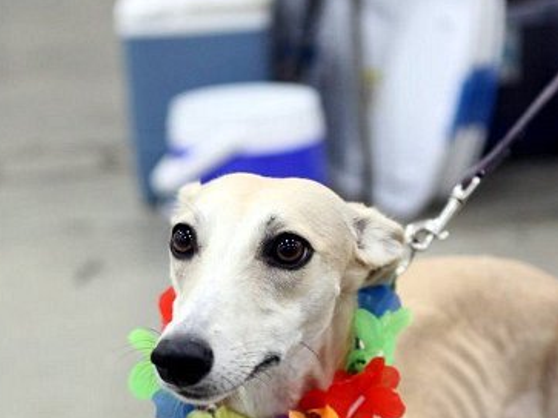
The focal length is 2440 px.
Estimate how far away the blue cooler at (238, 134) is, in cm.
267.2
